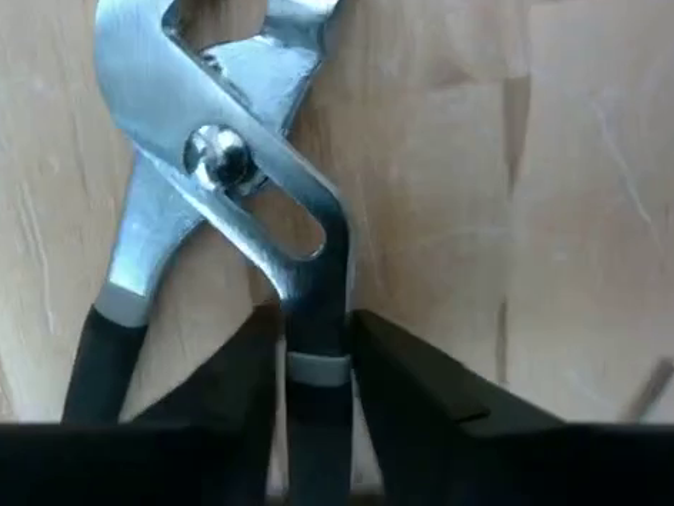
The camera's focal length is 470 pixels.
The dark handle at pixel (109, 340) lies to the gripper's left.
